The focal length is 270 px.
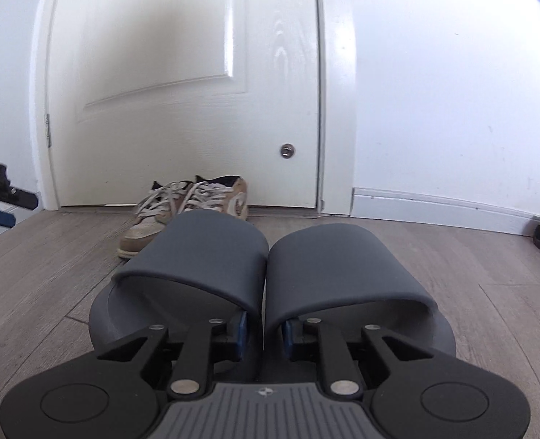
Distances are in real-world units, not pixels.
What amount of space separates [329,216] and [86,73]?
0.73m

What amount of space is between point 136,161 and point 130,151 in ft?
0.10

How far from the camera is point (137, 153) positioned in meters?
0.60

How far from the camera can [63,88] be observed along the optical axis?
1.780 feet

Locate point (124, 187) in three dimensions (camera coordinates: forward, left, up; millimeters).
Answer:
(634, 377, 91)

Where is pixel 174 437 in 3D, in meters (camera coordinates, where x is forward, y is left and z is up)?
(0.036, 0.018, -0.040)

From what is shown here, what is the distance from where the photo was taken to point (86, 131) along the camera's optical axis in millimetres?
588

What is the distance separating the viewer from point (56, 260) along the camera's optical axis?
40.1 centimetres

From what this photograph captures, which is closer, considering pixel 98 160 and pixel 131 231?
pixel 131 231

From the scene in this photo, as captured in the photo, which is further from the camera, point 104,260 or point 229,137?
point 229,137

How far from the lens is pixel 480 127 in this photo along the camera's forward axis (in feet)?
1.51

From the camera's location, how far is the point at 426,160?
1.694ft

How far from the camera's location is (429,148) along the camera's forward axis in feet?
1.66

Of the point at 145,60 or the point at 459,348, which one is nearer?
the point at 459,348

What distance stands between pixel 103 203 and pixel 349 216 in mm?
651

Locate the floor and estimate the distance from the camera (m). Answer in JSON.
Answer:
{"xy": [465, 271], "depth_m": 0.363}

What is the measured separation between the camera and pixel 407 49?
16.94 inches

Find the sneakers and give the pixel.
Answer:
(177,209)

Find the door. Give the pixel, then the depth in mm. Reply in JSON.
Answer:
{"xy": [178, 89], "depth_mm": 527}

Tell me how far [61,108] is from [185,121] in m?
0.43
